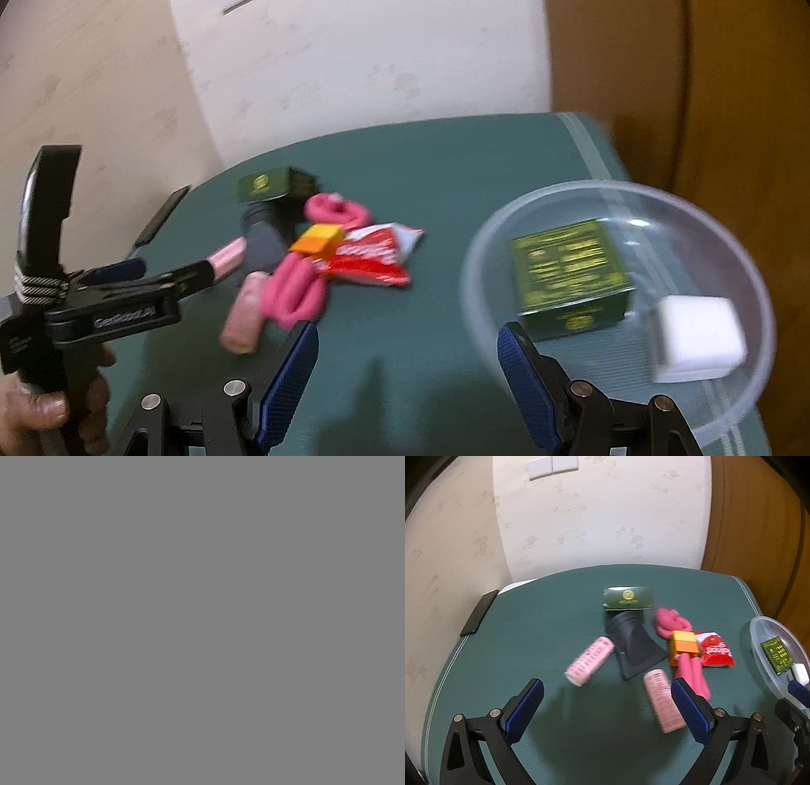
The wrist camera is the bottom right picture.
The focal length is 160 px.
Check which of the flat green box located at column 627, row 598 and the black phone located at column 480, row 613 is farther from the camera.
The black phone is farther.
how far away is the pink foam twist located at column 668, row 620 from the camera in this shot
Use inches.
It's about 8.3 in away.
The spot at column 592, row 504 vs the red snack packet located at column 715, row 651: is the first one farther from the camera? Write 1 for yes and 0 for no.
1
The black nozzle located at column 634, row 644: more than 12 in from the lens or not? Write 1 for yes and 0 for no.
0
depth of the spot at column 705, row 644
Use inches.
Roughly 7.3 in from the viewpoint.
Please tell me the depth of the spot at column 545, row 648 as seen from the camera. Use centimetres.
Approximately 22.1 cm.
